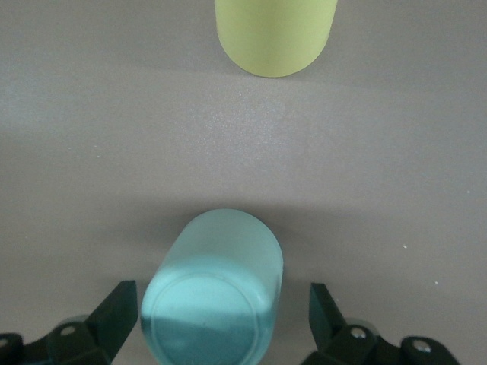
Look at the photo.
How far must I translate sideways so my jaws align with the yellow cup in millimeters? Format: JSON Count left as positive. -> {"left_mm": -25}
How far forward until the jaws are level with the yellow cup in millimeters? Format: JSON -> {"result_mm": 6}
